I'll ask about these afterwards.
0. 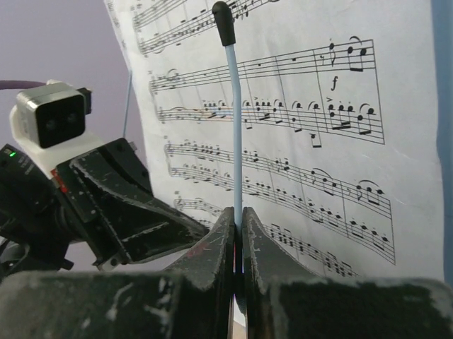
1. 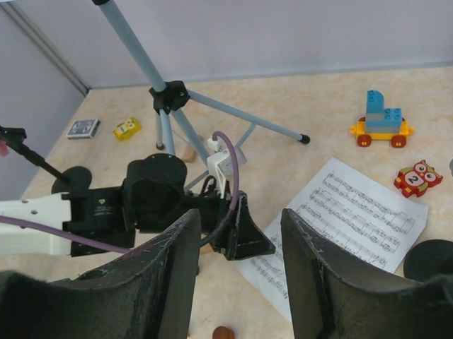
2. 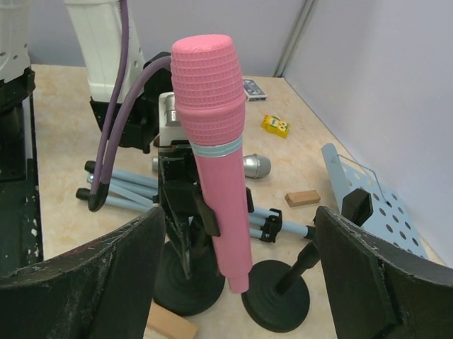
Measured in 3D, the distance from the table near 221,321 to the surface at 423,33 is seventy centimetres.
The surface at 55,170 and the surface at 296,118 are sixty centimetres apart.
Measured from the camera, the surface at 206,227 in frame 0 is twenty-three centimetres away.
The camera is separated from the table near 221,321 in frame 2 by forty-two centimetres.
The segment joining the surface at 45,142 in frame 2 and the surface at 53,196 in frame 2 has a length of thirteen centimetres.
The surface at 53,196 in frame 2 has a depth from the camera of forty-nine centimetres.
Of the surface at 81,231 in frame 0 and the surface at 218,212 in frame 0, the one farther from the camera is the surface at 81,231 in frame 0.
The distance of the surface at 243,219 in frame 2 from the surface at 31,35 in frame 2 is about seventy-three centimetres.
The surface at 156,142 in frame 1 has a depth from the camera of eighty-two centimetres.
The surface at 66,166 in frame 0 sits twenty-four centimetres from the camera.
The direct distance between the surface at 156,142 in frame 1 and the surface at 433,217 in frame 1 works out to sixty-four centimetres.
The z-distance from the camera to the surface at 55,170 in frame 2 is fifty-two centimetres.
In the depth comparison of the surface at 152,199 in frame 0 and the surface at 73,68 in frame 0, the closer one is the surface at 152,199 in frame 0.
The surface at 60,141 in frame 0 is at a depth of twenty-six centimetres.
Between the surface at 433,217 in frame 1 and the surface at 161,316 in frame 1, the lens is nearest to the surface at 161,316 in frame 1.
